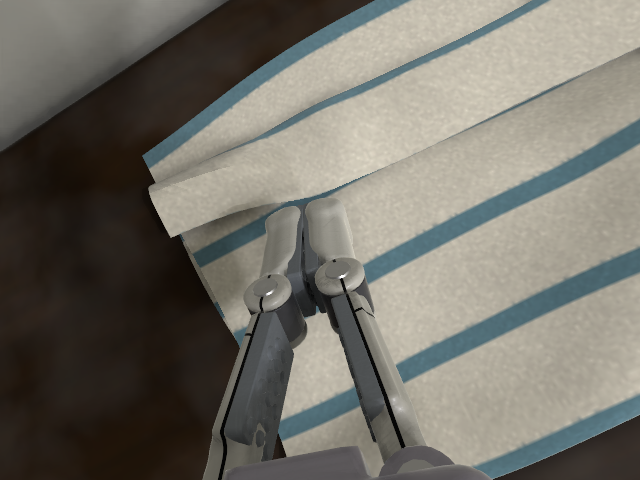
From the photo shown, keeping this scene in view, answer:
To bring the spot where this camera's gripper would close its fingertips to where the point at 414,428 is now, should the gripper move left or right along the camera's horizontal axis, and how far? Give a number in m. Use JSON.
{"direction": "right", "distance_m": 0.018}

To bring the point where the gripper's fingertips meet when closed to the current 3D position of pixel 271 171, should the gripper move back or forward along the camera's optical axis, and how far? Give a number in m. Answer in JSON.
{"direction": "forward", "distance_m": 0.054}

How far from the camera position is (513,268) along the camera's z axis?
0.159 m

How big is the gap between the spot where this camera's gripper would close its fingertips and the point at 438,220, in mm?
66

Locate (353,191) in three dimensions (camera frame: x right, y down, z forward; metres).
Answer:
(0.014, -0.020, 0.183)

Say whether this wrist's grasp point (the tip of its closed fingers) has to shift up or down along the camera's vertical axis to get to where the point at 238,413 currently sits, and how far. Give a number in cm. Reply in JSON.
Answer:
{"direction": "down", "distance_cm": 2.8}

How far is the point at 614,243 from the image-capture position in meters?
0.144

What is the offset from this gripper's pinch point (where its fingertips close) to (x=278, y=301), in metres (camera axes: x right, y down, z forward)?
(-0.007, 0.011, -0.027)

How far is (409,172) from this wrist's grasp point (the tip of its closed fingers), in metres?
0.069

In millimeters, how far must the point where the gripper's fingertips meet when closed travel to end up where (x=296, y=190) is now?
60

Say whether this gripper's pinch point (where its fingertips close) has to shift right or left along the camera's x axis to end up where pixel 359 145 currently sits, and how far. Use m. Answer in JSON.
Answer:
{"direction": "right", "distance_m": 0.019}

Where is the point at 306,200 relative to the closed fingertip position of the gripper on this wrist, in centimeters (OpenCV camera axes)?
(-0.3, -2.0, 5.7)

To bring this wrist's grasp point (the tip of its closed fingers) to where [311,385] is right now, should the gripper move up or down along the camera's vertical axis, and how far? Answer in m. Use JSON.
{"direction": "down", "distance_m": 0.054}

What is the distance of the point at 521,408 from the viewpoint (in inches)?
5.89

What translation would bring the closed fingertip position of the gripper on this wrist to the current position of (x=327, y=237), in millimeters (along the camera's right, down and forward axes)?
(5, -4, -12)

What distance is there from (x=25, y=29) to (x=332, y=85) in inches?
5.18

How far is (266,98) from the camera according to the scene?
19.8 cm

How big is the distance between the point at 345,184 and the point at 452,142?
4.6 cm

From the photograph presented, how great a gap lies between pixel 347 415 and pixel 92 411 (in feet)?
0.378

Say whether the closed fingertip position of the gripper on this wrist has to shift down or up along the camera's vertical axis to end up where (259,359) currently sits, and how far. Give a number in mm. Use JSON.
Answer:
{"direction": "down", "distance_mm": 21}
